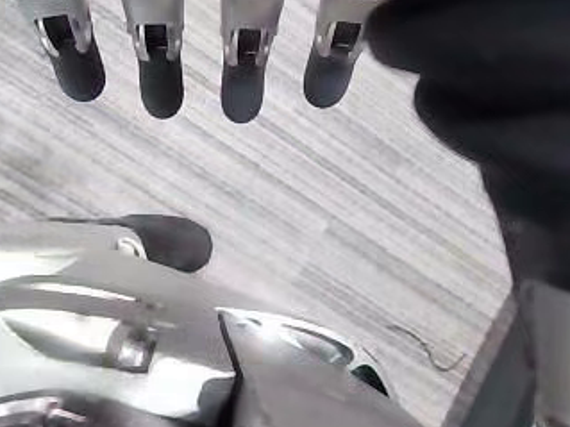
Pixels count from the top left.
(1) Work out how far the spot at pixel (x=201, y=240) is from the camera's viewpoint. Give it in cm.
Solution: 59.1 centimeters
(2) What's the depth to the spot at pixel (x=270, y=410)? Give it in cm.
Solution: 9.2 centimeters
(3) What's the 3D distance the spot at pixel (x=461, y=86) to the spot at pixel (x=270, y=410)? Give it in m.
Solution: 0.059 meters
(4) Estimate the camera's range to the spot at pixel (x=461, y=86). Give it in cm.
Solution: 7.0 centimeters
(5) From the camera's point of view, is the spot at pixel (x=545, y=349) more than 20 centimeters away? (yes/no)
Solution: no
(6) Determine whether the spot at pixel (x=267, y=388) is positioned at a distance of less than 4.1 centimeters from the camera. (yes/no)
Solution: no
